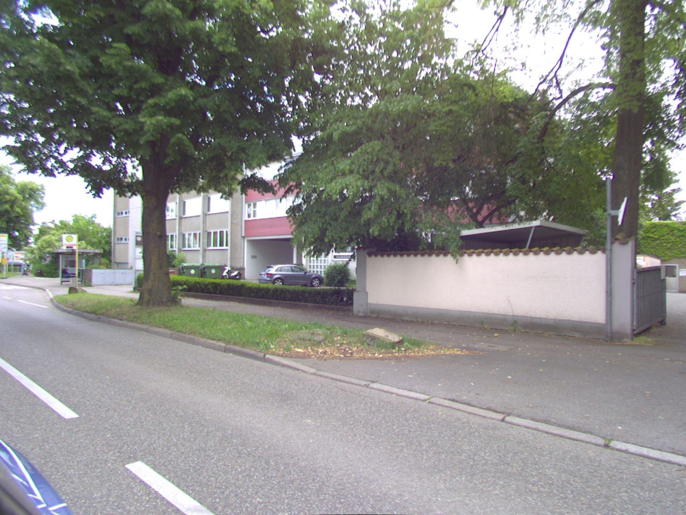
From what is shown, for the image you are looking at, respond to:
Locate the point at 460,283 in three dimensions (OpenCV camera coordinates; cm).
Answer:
(282, 61, 1009)

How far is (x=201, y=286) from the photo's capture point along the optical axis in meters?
19.1

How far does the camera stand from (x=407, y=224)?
11682mm

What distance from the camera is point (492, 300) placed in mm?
9530

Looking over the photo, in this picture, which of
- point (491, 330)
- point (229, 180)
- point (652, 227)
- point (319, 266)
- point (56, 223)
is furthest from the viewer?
point (56, 223)

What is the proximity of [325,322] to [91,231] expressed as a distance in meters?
58.0

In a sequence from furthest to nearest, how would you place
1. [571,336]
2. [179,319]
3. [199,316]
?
[199,316] → [179,319] → [571,336]

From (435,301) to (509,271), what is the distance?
2002mm

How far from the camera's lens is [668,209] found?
35.8 feet

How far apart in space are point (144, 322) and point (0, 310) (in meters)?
7.90

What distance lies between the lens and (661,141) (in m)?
9.14

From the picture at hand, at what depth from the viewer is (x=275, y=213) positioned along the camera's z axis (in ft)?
115

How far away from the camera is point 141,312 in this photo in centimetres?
1155

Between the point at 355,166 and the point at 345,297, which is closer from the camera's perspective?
the point at 355,166

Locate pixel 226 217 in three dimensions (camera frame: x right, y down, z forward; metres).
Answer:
(-10.25, -3.47, 38.42)

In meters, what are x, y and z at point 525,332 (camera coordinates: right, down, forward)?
(3.87, 1.54, 8.87)

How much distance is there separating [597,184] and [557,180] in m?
1.59

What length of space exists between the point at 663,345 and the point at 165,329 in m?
9.91

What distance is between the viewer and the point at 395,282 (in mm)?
11410

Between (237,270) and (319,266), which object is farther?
(237,270)

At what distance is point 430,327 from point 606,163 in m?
6.02

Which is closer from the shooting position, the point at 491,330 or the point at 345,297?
the point at 491,330

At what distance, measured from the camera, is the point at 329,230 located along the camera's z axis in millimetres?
11948
